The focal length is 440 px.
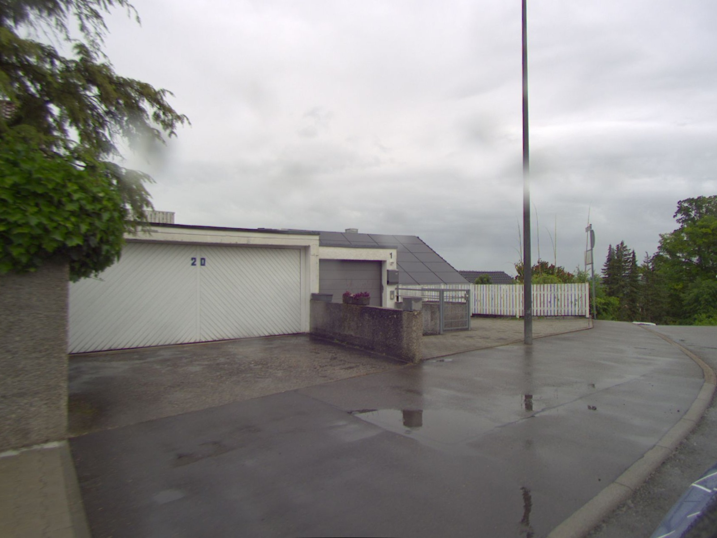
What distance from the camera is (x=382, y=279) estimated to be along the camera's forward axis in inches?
515

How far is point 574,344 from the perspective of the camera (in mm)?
8594

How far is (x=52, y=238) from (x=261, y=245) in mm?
6542

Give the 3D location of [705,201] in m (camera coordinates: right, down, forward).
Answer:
(59.31, -11.05, 77.29)

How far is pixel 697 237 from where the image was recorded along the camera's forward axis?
7626cm

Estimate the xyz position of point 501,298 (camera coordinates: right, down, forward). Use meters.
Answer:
(4.78, 0.96, 15.02)

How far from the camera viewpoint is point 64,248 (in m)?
3.81

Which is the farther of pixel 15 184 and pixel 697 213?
pixel 697 213

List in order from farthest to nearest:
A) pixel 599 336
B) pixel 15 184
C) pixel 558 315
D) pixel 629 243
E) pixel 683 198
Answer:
pixel 683 198 → pixel 629 243 → pixel 558 315 → pixel 599 336 → pixel 15 184

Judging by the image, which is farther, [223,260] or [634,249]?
[634,249]

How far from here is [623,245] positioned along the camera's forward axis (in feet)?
234

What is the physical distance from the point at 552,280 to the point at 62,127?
14393 mm

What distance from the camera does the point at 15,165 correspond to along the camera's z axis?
3685 millimetres

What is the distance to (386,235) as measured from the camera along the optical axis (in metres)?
24.9

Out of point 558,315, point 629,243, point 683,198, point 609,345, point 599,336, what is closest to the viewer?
point 609,345

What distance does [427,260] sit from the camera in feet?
77.1

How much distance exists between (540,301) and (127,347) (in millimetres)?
11942

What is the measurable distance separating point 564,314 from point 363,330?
28.3ft

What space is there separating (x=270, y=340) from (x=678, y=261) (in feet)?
297

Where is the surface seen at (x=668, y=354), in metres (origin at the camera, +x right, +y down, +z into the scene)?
(5.30, 1.41, 7.75)

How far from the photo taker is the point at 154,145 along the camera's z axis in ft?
19.1

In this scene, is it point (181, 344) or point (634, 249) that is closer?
point (181, 344)

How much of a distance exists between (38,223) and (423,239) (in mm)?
23836
